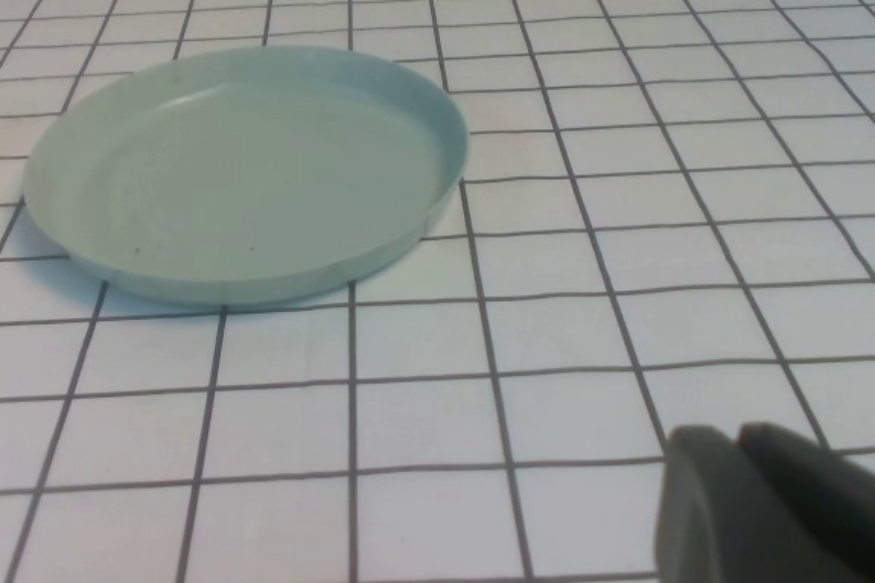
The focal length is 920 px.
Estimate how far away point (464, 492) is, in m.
0.293
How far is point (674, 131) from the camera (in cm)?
45.1
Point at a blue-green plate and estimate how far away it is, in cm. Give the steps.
Location: (244, 169)
Opposite edges: (28, 213), (467, 140)
Size in the image = sqrt((467 - 28)^2 + (213 - 140)^2) = 445 px
True size: about 19.2 cm
Distance = focal length * true size / size in the image = 920 * 19.2 / 445 = 39.7 cm
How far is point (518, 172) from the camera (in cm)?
42.8
